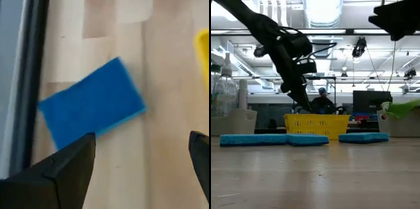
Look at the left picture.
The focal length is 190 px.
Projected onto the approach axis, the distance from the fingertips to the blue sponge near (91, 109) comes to 3 inches.
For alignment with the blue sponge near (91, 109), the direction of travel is left.
